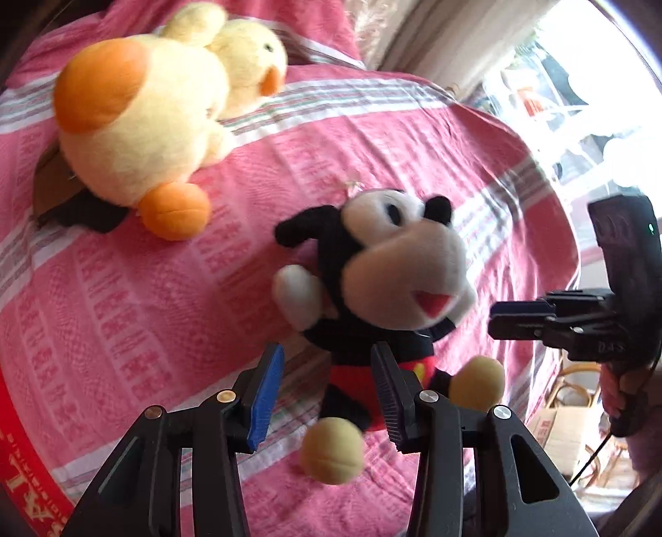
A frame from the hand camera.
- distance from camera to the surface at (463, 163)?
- 330 millimeters.
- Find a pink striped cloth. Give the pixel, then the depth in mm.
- (145, 289), 159 millimeters
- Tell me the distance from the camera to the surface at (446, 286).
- 124 millimeters.
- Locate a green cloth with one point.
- Not in this picture.
